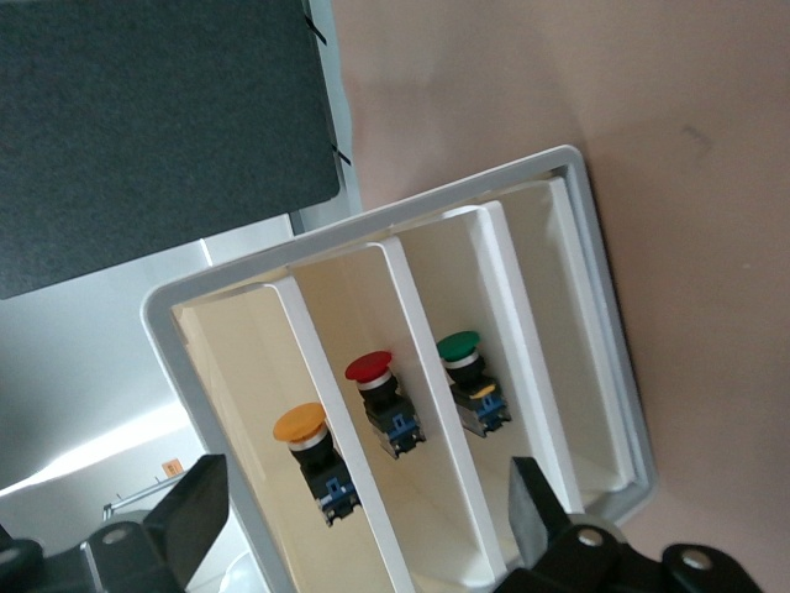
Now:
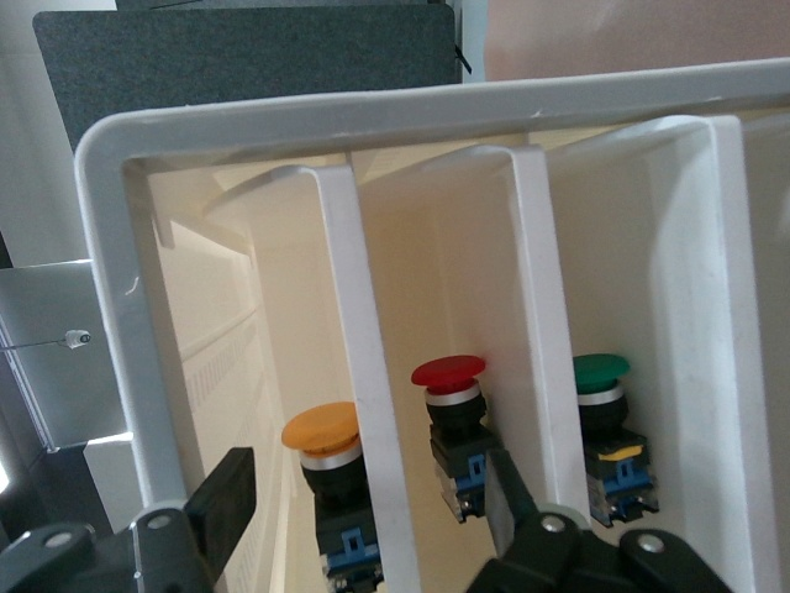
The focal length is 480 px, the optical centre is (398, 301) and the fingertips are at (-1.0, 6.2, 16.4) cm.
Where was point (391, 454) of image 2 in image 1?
[349, 430]
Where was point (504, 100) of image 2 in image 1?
[371, 222]
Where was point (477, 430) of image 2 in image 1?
[394, 399]
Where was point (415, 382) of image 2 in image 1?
[348, 378]
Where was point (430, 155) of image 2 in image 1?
[333, 252]
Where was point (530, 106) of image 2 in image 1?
[386, 222]
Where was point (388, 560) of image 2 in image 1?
[360, 490]
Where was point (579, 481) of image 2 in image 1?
[454, 417]
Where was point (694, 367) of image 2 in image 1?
[508, 337]
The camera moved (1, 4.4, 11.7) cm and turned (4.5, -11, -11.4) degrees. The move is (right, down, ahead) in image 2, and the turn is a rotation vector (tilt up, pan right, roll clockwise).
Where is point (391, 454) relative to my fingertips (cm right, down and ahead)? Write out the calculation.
In image 1: (349, 430)
Lens distortion: small
Corrected for the turn = (349, 430) rotated by (-4.5, 11, 11.4) degrees = (412, 467)
Parallax in x = 412 - 391 = 21 px
Pixels from centre = 412 - 398 = 14 px
Depth = (focal length * move right - pixels from centre * move ahead) / parallax = (480 * 1 - 14 * 11.7) / 21 = (480 - 163.8) / 21 = 316.2 / 21 = 15.1 cm
Right of the camera = (x - centre x) * depth / focal length = (391 - 398) * 15.1 / 480 = -0.2 cm
Down from the camera = (y - centre y) * depth / focal length = (454 - 301) * 15.1 / 480 = 4.8 cm
From the fingertips = (right, down, depth) - fingertips = (-0.2, 4.8, 15.1) - (-1.0, 6.2, 16.4) = (0.8, -1.4, -1.3) cm
Is that point where the fingertips would close? maybe
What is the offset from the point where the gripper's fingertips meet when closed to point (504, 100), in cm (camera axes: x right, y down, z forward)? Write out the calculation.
In image 1: (371, 222)
Lens distortion: small
Corrected for the turn = (371, 222) rotated by (-4.5, 11, 11.4) degrees = (475, 265)
Parallax in y = 265 - 100 = 165 px
Pixels from centre = 265 - 301 = -36 px
Depth = (focal length * move down - pixels from centre * move ahead) / parallax = (480 * 4.4 - (-36) * 11.7) / 165 = (2112 - (-421.2)) / 165 = 2533.2 / 165 = 15.4 cm
Right of the camera = (x - centre x) * depth / focal length = (504 - 398) * 15.4 / 480 = 3.4 cm
Down from the camera = (y - centre y) * depth / focal length = (100 - 301) * 15.4 / 480 = -6.4 cm
From the fingertips = (right, down, depth) - fingertips = (3.4, -6.4, 15.4) - (-1.0, 6.2, 16.4) = (4.4, -12.6, -1.0) cm
Is that point where the fingertips would close? no
